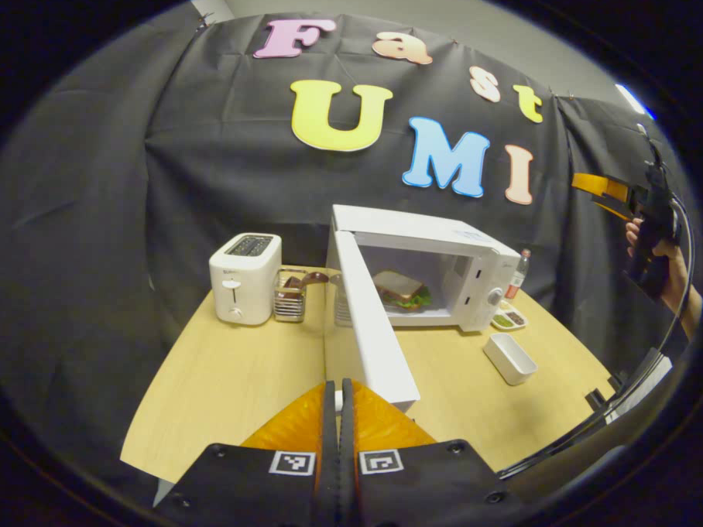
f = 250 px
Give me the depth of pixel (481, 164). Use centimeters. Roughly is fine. 86 centimeters
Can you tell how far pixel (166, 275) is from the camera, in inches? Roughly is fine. 30 inches
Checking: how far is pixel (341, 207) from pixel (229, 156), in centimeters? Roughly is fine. 42 centimeters
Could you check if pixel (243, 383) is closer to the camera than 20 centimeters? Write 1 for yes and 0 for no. 0
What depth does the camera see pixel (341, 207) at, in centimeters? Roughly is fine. 68 centimeters
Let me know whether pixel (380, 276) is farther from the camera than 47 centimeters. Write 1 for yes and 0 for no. 1
